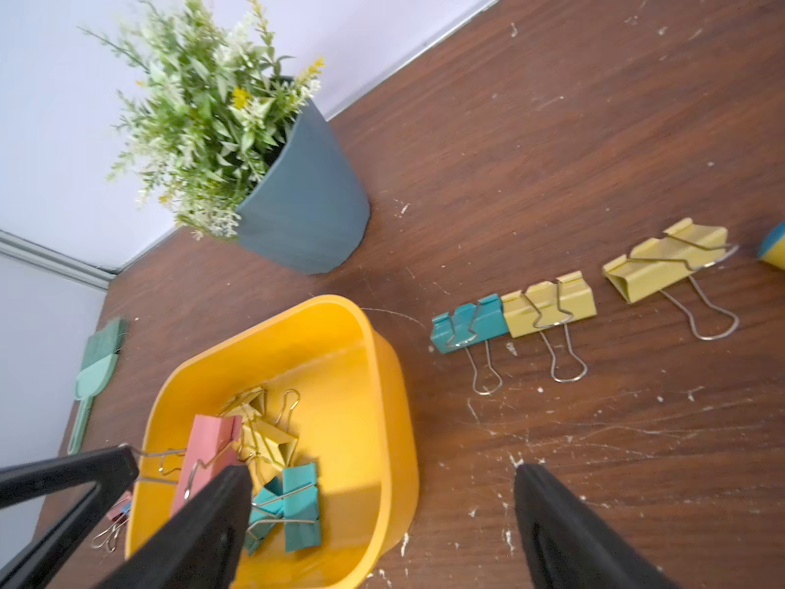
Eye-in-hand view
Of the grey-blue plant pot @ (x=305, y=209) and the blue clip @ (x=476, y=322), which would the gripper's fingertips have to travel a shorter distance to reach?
blue clip
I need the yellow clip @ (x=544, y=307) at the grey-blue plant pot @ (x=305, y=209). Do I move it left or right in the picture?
left
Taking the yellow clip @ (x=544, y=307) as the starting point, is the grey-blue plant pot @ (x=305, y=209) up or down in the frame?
up
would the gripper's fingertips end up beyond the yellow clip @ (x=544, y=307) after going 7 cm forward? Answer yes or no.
no
